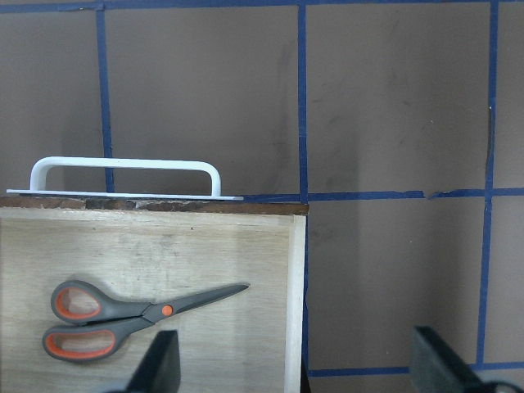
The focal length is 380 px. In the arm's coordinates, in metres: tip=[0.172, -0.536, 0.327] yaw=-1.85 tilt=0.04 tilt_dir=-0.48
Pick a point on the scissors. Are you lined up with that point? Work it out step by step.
Scissors: pixel (104, 319)
Going straight down, the gripper lands at: (275, 243)
Error right in the image ≈ -0.166 m
Error up in the image ≈ -0.070 m
Image right, in the arm's axes = (cos(yaw), sin(yaw)) = (cos(-1.85), sin(-1.85)) = (-0.276, -0.961)
Image up, in the arm's axes = (-sin(yaw), cos(yaw)) = (0.961, -0.276)
Move = error right × image right + error up × image up = -0.166 × (-0.276, -0.961) + (-0.070) × (0.961, -0.276) = (-0.021, 0.179) m
Goal = tip + move = (0.172, -0.536) + (-0.021, 0.179) = (0.151, -0.357) m
Distance to move = √((-0.021)² + 0.179²) = 0.180 m
Lined up (within 0.02 m)? 0.180 ≥ 0.02, so no
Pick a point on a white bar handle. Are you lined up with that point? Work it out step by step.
White bar handle: pixel (41, 168)
Going straight down, the gripper lands at: (275, 243)
Error right in the image ≈ -0.207 m
Error up in the image ≈ 0.077 m
Image right, in the arm's axes = (cos(yaw), sin(yaw)) = (cos(-1.85), sin(-1.85)) = (-0.276, -0.961)
Image up, in the arm's axes = (-sin(yaw), cos(yaw)) = (0.961, -0.276)
Move = error right × image right + error up × image up = -0.207 × (-0.276, -0.961) + 0.077 × (0.961, -0.276) = (0.131, 0.178) m
Goal = tip + move = (0.172, -0.536) + (0.131, 0.178) = (0.303, -0.358) m
Distance to move = √(0.131² + 0.178²) = 0.221 m
Lined up (within 0.02 m)? 0.221 ≥ 0.02, so no
